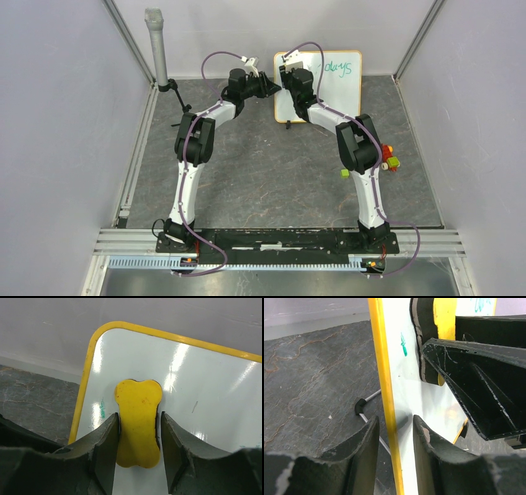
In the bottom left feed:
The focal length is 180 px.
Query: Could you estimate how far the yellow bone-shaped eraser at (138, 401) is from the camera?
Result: It's 14.0 centimeters away.
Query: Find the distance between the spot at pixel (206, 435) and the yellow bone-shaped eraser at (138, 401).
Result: ~7.3 centimeters
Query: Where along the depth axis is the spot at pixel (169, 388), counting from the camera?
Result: 15.5 centimeters or so.
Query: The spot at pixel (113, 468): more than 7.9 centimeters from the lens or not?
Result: Yes.
